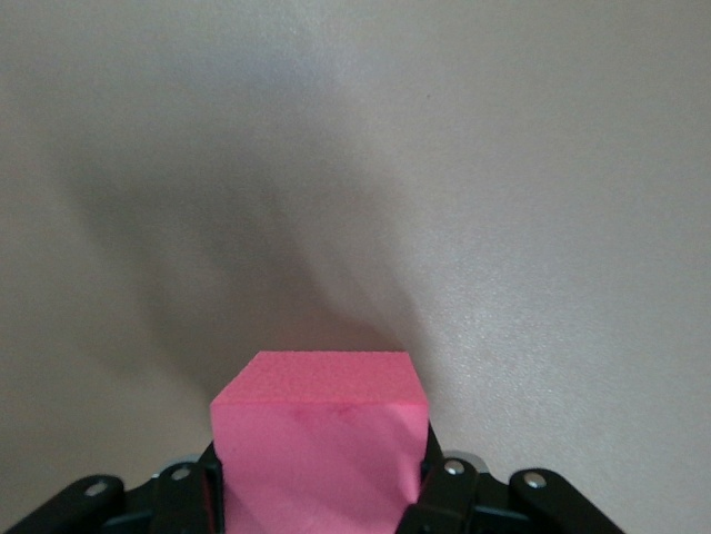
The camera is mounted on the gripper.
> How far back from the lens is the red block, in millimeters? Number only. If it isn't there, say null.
117
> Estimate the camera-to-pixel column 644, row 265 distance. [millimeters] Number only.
168
